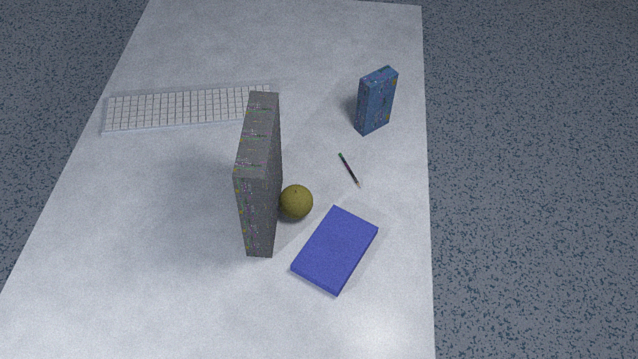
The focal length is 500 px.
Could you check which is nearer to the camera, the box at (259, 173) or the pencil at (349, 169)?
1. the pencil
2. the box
2. the box
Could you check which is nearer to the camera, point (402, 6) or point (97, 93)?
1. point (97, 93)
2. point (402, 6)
2. point (402, 6)
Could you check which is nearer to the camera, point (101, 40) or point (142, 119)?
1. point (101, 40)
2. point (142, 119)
2. point (142, 119)
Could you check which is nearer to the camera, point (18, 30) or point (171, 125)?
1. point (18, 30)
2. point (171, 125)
2. point (171, 125)
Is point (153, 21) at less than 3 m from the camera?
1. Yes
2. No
1. Yes
